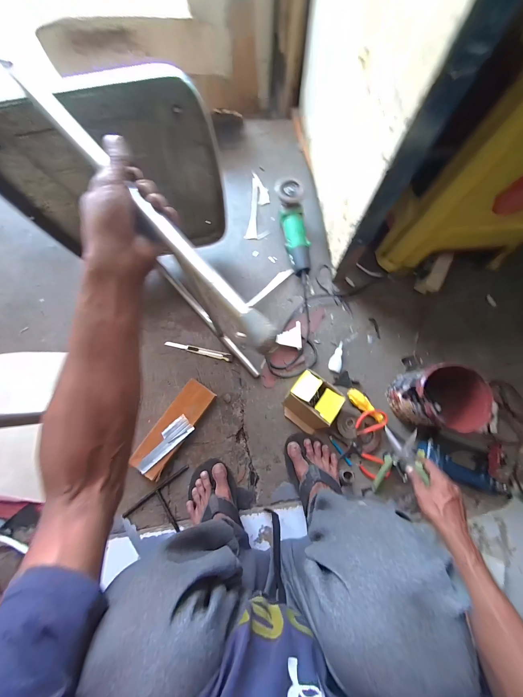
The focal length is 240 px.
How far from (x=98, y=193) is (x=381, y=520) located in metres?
0.406

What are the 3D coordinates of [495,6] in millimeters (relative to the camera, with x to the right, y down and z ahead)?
(224, -328, 233)

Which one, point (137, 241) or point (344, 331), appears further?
point (344, 331)

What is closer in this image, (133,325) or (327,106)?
(133,325)

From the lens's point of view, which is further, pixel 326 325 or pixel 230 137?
pixel 230 137

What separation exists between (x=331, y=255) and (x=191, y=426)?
1.884 feet

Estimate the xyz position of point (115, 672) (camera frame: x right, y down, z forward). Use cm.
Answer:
(-9.3, 20.7, 15.6)

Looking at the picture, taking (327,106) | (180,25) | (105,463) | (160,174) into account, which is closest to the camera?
(105,463)

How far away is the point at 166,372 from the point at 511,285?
99.9cm

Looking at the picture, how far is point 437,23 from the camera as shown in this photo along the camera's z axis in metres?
0.265

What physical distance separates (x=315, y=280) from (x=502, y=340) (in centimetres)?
55.9

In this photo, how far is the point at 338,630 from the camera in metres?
0.170

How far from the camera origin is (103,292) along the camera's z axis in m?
0.240

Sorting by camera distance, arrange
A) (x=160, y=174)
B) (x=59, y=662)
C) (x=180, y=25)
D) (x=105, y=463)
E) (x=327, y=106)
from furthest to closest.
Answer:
(x=180, y=25)
(x=327, y=106)
(x=160, y=174)
(x=105, y=463)
(x=59, y=662)

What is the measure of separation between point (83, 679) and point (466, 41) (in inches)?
24.85

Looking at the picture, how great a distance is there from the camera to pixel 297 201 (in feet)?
2.211

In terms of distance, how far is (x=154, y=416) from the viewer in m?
0.614

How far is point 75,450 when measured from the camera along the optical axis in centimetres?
23.7

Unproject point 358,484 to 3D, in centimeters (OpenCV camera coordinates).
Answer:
(23.7, 33.3, 59.6)

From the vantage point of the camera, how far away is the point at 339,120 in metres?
0.525

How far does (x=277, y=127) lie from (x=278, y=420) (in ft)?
3.238

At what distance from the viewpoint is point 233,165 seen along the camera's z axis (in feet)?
2.557

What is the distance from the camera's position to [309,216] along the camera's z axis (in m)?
0.757
